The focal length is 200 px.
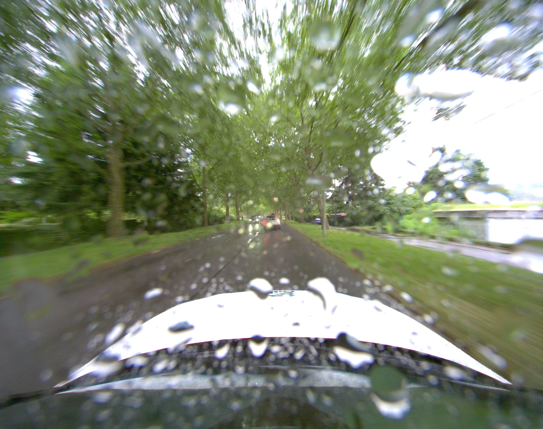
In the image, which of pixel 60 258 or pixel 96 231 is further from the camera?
pixel 96 231

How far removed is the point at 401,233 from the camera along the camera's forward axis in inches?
685

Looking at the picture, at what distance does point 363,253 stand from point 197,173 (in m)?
29.4

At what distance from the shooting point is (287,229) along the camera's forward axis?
21.0 metres

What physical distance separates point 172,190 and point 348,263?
76.8 feet

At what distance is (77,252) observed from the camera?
8079mm

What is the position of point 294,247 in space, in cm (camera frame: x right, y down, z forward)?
(89, 159, 943)

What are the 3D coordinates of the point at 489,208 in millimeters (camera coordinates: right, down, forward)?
(17081, -352, 16207)

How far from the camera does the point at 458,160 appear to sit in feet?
113

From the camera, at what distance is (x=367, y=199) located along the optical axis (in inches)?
1063

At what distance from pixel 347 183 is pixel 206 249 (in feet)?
81.9

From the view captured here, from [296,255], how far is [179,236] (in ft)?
31.5

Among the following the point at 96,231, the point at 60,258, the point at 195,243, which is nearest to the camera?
the point at 60,258

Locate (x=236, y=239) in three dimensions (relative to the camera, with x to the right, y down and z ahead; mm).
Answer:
(-2513, 1688, 13189)

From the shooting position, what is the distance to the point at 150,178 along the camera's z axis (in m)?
20.8

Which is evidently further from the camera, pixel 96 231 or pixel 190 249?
pixel 96 231

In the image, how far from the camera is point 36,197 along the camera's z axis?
659 inches

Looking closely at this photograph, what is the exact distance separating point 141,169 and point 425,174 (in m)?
48.3

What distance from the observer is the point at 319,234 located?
1330 centimetres

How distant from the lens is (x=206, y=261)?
22.7 ft

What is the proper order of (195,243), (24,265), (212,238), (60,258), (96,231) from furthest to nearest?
(96,231) > (212,238) > (195,243) > (60,258) > (24,265)

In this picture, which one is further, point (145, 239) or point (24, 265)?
point (145, 239)

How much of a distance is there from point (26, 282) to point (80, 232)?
13.7 metres
